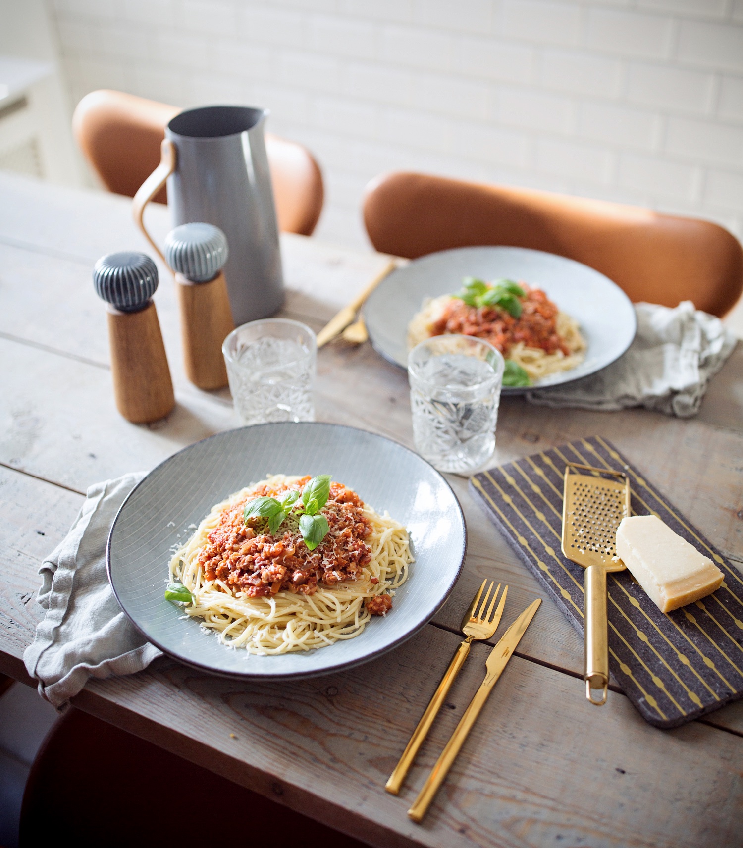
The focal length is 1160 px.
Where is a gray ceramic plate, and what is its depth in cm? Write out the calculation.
Position in the image: (247, 466)
Endpoints: (107, 553), (463, 517)
Apparent size = √((463 - 107)² + (553 - 517)²) = 358 px
Actual size ≈ 28.9 cm
Depth = focal length × actual size / apparent size = 1160 × 28.9 / 358 = 93.6 cm
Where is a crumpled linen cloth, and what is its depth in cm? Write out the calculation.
Position in the image: (84, 606)
Endpoints: (62, 706), (101, 482)
Apparent size = √((101 - 62)² + (706 - 482)²) = 227 px
Actual size ≈ 17.2 cm
Depth = focal length × actual size / apparent size = 1160 × 17.2 / 227 = 87.9 cm
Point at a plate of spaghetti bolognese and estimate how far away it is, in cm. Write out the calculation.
Position in the image: (285, 550)
Endpoints: (109, 570), (463, 532)
Apparent size = √((463 - 109)² + (570 - 532)²) = 356 px
Actual size ≈ 27.3 cm
Depth = focal length × actual size / apparent size = 1160 × 27.3 / 356 = 89.0 cm
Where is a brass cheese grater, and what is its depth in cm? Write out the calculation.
Position in the image: (595, 556)
Endpoints: (589, 465), (596, 705)
Apparent size = √((596 - 589)² + (705 - 465)²) = 240 px
Actual size ≈ 19.3 cm
Depth = focal length × actual size / apparent size = 1160 × 19.3 / 240 = 93.3 cm
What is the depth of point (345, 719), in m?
0.820
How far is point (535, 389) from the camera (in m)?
1.075
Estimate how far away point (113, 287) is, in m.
1.015
